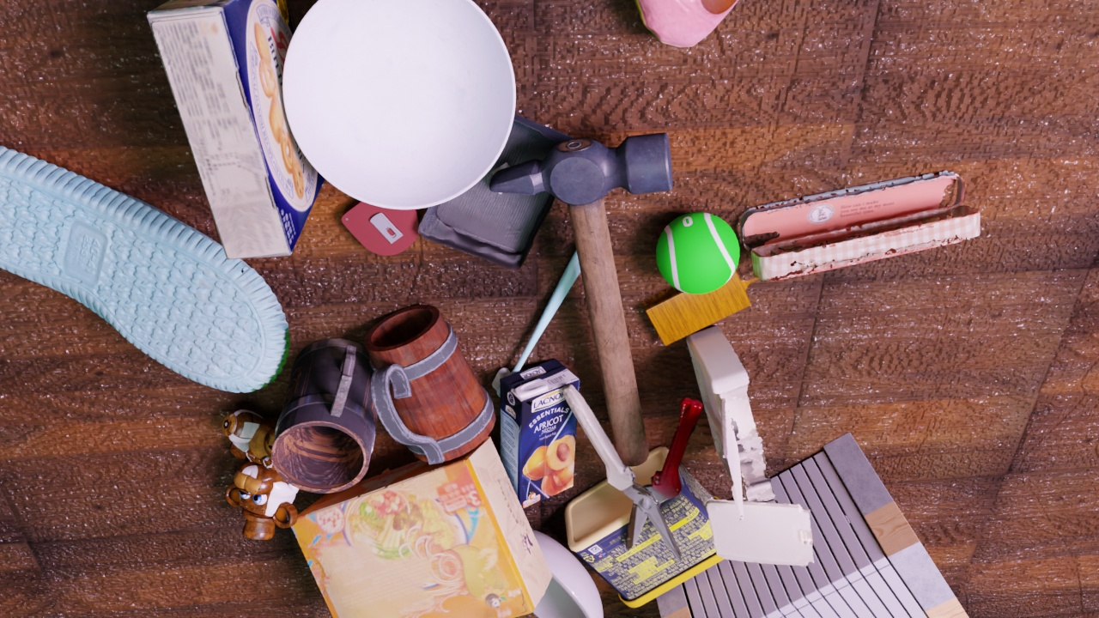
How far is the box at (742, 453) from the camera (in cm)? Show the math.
Endpoints: (716, 326), (771, 564)
Physical span: about 20.5 cm
Span in pixels = sqrt((771 - 716)^2 + (564 - 326)^2) = 244 px
Focal length: about 790 px
Distance from the camera = focal length * physical span / span in pixels = 790 * 20.5 / 244 = 66.4 cm
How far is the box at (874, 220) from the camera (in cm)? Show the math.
Endpoints: (751, 259), (979, 212)
Physical span: about 18.8 cm
Span in pixels = sqrt((979 - 751)^2 + (259 - 212)^2) = 233 px
Distance from the camera = focal length * physical span / span in pixels = 790 * 18.8 / 233 = 63.7 cm
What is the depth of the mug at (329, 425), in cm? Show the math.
Endpoints: (344, 338), (313, 492)
Physical span: about 12.8 cm
Span in pixels = sqrt((344 - 313)^2 + (492 - 338)^2) = 157 px
Distance from the camera = focal length * physical span / span in pixels = 790 * 12.8 / 157 = 64.4 cm
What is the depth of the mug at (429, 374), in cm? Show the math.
Endpoints: (384, 316), (461, 457)
Physical span: about 13.1 cm
Span in pixels = sqrt((461 - 384)^2 + (457 - 316)^2) = 161 px
Distance from the camera = focal length * physical span / span in pixels = 790 * 13.1 / 161 = 64.3 cm
